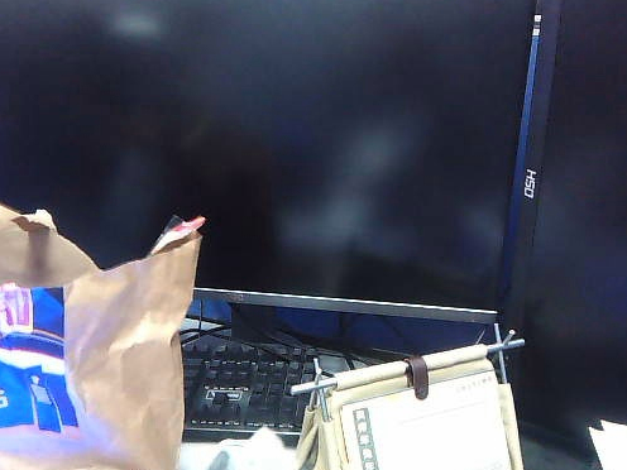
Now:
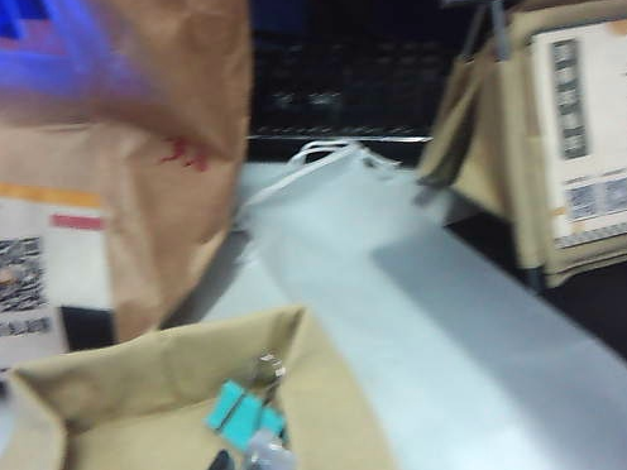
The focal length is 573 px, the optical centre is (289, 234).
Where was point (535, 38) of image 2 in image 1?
[344, 407]
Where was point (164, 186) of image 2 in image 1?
out of view
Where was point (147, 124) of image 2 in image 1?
[122, 467]
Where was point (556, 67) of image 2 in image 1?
[357, 423]
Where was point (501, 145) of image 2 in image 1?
[329, 467]
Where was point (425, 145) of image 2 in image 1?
[300, 440]
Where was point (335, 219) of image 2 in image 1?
out of view
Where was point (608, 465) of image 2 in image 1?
out of view
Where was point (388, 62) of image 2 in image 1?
[282, 366]
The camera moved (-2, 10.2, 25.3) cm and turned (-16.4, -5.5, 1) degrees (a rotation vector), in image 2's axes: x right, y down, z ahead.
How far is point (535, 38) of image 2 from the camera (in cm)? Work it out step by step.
In image 1: (344, 407)
Lens distortion: small
Corrected for the turn = (344, 407) rotated by (16.4, 5.5, -1) degrees = (399, 238)
Shift in y = 238 - 38 = 200 px
Pixels from centre = 238 - 234 = 4 px
Depth = (focal length * move down - pixels from centre * move ahead) / shift = (573 * 10.2 - 4 * 25.3) / 200 = (5844.6 - 101.2) / 200 = 5743.4 / 200 = 28.7 cm
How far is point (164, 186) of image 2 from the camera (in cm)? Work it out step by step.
In image 1: out of view, so can't triangulate
Depth: about 28.3 cm
